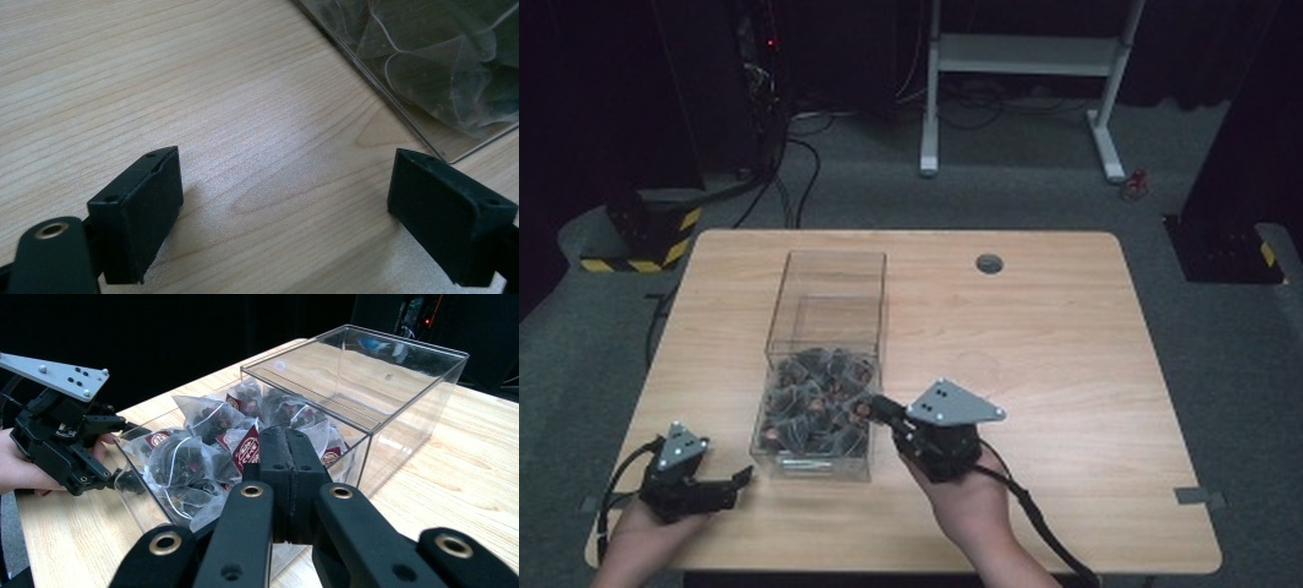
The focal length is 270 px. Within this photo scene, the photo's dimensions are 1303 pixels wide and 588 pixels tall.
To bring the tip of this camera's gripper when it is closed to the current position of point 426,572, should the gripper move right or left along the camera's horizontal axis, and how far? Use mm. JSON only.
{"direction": "right", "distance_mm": 21}

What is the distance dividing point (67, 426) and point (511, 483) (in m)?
0.465

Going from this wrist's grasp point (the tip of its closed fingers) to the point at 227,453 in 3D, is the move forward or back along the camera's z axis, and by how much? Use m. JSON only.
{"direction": "forward", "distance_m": 0.087}

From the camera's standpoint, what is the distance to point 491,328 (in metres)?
1.334

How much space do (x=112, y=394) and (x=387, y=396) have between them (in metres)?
1.160

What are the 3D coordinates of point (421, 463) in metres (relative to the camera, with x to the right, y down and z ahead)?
(0.193, 0.027, 0.313)

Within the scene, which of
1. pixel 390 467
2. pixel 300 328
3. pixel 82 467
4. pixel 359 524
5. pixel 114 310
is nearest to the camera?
pixel 359 524

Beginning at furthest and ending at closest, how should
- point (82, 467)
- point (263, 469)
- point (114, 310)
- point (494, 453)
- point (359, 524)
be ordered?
point (114, 310) → point (494, 453) → point (82, 467) → point (263, 469) → point (359, 524)

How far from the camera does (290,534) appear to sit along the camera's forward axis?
0.278ft

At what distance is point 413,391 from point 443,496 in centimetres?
13.7

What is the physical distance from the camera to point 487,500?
27.0cm

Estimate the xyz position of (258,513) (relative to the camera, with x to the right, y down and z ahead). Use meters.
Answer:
(0.000, 0.018, 0.065)

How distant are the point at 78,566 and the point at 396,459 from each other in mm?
324

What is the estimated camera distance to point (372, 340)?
0.346 metres

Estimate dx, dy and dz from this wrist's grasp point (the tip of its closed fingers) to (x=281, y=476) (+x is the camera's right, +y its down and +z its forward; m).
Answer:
(-0.002, 0.005, -0.029)

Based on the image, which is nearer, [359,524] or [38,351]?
[359,524]

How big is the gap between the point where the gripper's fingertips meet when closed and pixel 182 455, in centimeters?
11.8

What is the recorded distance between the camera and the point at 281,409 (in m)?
0.233

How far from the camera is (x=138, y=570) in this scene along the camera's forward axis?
0.051 metres

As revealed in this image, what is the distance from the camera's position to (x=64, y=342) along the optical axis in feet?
3.184

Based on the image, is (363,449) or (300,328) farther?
(300,328)

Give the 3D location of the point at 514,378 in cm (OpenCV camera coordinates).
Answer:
(144.9, -34.9, 150.1)

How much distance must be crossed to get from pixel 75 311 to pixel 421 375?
3.710 ft

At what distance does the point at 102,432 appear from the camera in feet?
1.015

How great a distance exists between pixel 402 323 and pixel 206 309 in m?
1.146

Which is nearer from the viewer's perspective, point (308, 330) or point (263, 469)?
point (263, 469)

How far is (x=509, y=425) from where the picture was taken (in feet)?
1.176
